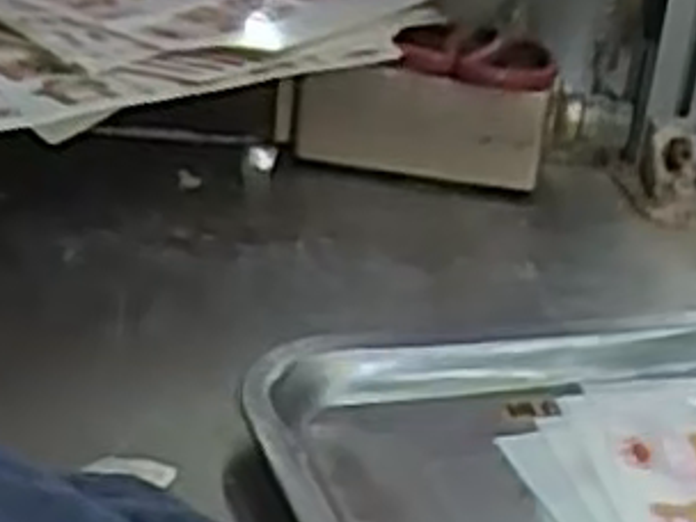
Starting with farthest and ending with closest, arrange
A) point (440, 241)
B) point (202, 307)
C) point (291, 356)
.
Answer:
point (440, 241), point (202, 307), point (291, 356)

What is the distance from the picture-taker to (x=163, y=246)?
64.9cm

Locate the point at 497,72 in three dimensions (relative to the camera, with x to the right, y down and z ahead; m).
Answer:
(0.076, -0.095, 0.745)

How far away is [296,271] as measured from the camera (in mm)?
671

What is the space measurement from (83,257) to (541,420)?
0.21 metres

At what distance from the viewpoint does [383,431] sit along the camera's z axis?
1.771 ft

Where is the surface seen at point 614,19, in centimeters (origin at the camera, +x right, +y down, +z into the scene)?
(16.5, -14.9, 90.6)

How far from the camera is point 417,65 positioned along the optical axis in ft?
2.46

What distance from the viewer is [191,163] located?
75.2cm

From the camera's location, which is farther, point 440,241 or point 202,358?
point 440,241

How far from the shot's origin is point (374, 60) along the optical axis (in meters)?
0.72

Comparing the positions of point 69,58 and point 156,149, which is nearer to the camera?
point 69,58

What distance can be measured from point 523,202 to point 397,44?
10.6 cm

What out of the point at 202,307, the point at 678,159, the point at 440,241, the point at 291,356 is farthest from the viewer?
the point at 678,159

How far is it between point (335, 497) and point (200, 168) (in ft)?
0.98

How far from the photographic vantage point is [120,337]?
0.61 m

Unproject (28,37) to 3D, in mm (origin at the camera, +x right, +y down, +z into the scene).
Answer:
(-136, -96, 653)

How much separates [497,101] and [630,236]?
0.315 ft

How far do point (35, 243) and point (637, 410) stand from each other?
0.26m

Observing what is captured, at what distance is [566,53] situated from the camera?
2.746 feet

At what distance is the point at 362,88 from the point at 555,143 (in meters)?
0.15

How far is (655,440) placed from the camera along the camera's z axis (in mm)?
556
